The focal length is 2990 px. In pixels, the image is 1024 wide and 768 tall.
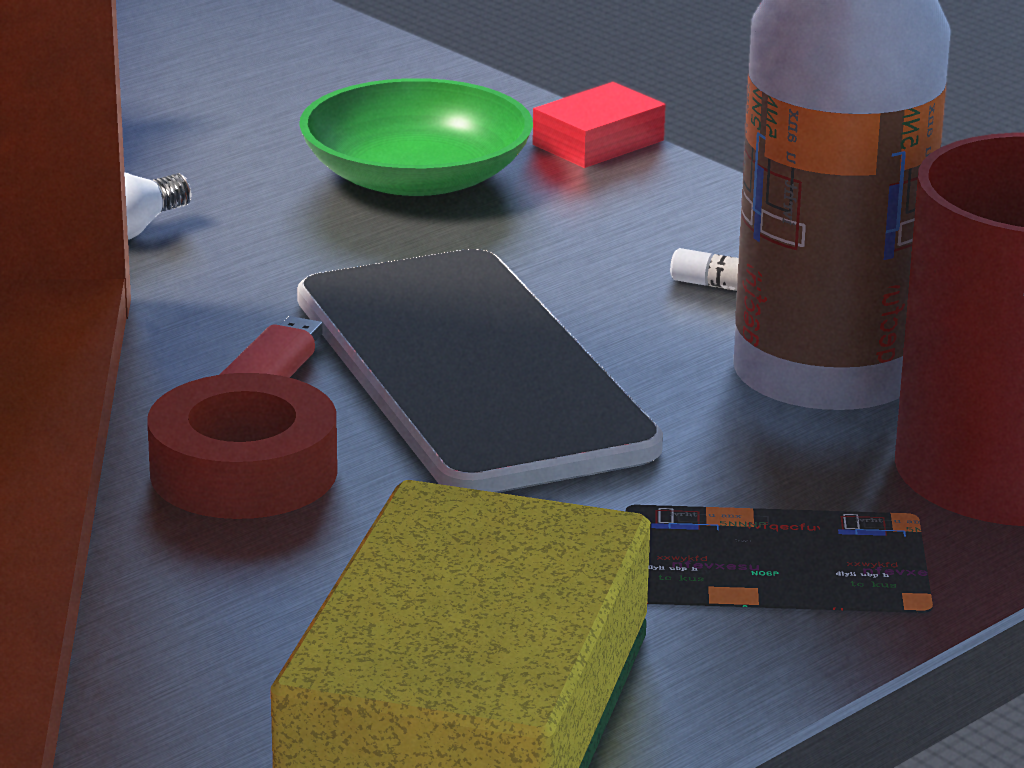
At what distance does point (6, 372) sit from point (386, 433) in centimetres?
11.9

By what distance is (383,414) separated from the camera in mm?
932

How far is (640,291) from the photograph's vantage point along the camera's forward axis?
1.012 meters

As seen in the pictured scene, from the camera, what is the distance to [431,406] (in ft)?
3.017

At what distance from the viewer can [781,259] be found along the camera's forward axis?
922mm

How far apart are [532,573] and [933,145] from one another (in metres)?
0.221

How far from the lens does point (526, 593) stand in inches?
30.17

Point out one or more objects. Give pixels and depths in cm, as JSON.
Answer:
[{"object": "phone", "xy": [478, 372], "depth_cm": 94.0}]

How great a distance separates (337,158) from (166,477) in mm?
215

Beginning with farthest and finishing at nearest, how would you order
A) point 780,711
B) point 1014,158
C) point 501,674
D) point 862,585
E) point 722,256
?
1. point 722,256
2. point 1014,158
3. point 862,585
4. point 780,711
5. point 501,674

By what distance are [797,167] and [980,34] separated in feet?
9.982

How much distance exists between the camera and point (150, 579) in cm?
84.3

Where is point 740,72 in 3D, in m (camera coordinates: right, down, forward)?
(0.286, -0.390, 3.749)

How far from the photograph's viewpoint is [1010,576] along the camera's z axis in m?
0.851

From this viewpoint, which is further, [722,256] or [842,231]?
[722,256]

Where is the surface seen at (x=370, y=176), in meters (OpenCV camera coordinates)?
(-0.050, -0.073, 1.058)

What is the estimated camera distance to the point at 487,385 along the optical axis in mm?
932

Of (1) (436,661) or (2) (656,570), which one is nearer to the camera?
(1) (436,661)
